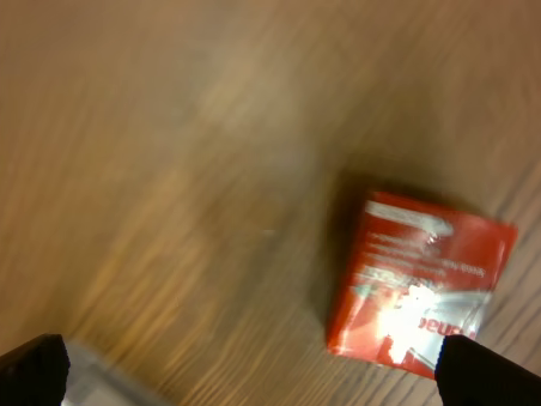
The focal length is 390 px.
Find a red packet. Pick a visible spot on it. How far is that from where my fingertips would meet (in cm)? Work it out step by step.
Where the fingertips would meet: pixel (245, 356), depth ≈ 9.5 cm
Red packet: pixel (432, 250), depth ≈ 18.7 cm
Forward = object depth - fingertip depth = 18.7 - 9.5 = 9.2 cm
Right of the fingertips ≈ 9.0 cm
Down from the fingertips ≈ -1.7 cm
Straight-line distance = sqrt(forward^2 + right^2 + down^2) = sqrt(9.2^2 + 9.0^2 + (-1.7)^2) = 13.0 cm
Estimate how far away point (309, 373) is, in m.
0.24
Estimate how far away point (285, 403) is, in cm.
24.6
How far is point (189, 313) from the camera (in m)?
0.24
